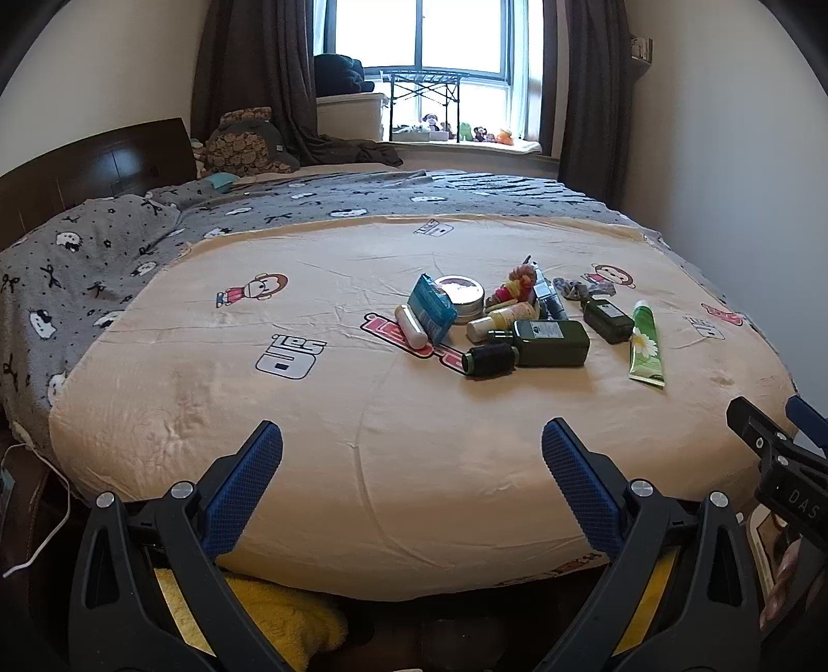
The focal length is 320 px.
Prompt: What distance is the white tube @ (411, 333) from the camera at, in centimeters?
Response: Somewhere near 32.2 cm.

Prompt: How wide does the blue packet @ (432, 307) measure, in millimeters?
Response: 42 mm wide.

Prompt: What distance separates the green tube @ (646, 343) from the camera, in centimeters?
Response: 31.1 cm from the camera.

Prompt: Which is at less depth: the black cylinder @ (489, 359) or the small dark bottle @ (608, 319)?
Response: The closer one is the black cylinder.

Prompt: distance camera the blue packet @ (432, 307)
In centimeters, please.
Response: Looks like 32.8 cm.

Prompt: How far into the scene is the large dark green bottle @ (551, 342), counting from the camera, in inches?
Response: About 11.4 in from the camera.

